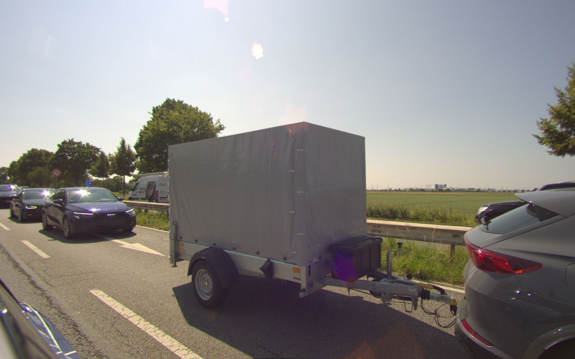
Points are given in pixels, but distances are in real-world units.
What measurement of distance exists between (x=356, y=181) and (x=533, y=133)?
17.6 m

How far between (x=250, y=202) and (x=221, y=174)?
24.4 inches

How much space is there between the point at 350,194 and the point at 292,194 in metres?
0.90

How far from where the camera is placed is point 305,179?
9.33 feet

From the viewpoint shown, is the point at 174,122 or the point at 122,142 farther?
the point at 122,142

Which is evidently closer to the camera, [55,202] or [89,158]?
[55,202]

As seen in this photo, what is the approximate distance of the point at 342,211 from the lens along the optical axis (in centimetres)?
334

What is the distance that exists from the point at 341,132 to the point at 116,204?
827cm

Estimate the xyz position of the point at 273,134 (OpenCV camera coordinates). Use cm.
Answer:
(-10, -45, 313)

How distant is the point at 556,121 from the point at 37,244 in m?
22.1

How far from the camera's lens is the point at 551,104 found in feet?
48.6

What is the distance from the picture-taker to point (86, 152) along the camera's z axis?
64.2 metres

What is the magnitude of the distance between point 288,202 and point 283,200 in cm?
7

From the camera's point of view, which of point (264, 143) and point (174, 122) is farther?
point (174, 122)

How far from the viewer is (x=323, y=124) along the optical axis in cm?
310

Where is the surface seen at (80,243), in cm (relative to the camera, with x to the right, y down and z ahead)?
(-537, 167, 791)

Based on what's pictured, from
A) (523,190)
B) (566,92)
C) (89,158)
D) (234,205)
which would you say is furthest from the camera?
(89,158)

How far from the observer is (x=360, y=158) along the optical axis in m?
3.71

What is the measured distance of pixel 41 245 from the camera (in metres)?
7.60

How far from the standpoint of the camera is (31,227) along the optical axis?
36.4 ft

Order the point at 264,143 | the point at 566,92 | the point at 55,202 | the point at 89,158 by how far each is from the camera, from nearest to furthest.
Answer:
1. the point at 264,143
2. the point at 55,202
3. the point at 566,92
4. the point at 89,158

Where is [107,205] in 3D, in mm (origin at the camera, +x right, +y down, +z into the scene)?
(-5307, 790, 9009)

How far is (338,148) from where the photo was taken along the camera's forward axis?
332 centimetres
